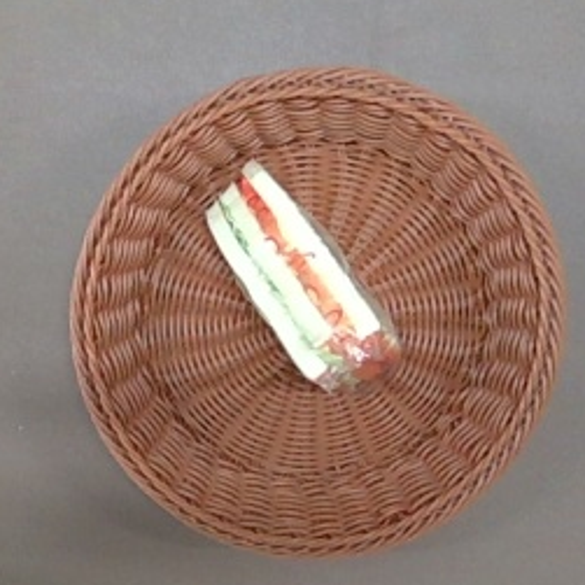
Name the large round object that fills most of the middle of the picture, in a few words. A woven wicker basket
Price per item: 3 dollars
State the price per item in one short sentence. The price per item is 3 dollars.
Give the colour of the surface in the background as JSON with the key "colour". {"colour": "grey"}
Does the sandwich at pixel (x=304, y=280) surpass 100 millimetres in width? No.
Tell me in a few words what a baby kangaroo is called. A joey
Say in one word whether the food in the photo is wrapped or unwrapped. Wrapped
